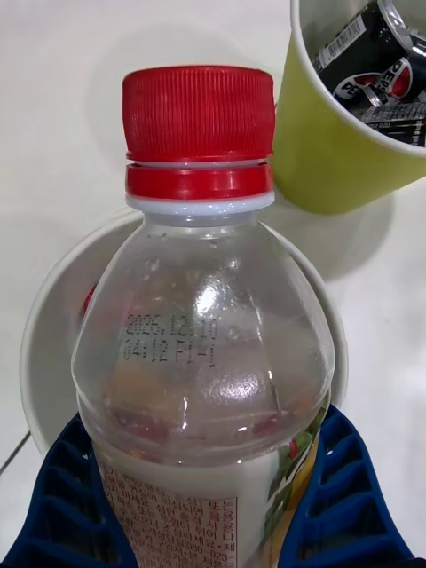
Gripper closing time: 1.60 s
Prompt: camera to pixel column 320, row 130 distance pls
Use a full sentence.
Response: Pixel column 320, row 130 lies at roughly 26.7 cm from the camera.

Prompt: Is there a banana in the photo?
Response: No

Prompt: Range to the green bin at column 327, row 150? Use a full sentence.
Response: The camera's distance to the green bin at column 327, row 150 comes out to 28.2 cm.

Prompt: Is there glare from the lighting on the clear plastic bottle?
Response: Yes, bright reflections

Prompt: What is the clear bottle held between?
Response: Two blue gripper fingers

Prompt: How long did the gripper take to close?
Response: 1.60 s

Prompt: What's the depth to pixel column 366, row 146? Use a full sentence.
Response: In camera coordinates, pixel column 366, row 146 has a depth of 24.2 cm.

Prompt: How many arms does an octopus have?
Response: Eight

